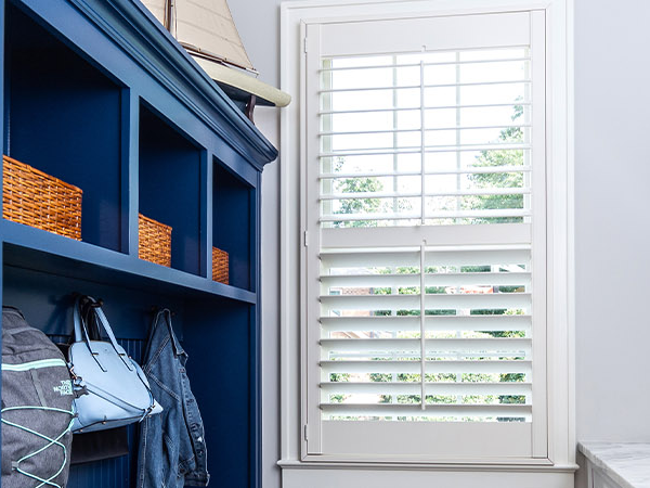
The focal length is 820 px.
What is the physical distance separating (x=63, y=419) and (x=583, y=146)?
167cm

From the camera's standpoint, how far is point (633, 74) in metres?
2.40

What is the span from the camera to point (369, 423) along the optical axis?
8.06ft

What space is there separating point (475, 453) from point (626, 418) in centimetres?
46

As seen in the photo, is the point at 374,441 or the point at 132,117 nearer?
the point at 132,117

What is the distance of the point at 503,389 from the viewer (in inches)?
92.8

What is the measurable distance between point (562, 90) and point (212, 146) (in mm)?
1078

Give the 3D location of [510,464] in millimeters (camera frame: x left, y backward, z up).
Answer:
(-543, -2347, -646)

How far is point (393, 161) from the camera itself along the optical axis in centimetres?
252

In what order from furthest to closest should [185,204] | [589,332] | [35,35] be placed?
[589,332]
[185,204]
[35,35]

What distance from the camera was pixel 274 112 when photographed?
2650 millimetres

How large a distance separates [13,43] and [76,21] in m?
0.17

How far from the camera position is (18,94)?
1.62m

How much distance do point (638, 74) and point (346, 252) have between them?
1049 millimetres

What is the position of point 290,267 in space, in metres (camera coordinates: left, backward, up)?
(0.10, -2.59, -0.07)

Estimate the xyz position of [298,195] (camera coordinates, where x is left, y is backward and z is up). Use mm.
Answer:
(77, -2606, 151)

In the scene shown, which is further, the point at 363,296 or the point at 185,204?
the point at 363,296

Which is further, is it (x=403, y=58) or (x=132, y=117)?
(x=403, y=58)

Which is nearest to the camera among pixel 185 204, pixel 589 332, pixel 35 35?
pixel 35 35

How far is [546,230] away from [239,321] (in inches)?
36.8

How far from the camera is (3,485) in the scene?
1.29 m

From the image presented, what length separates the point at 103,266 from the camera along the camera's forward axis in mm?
1453

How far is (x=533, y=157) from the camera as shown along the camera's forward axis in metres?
2.41
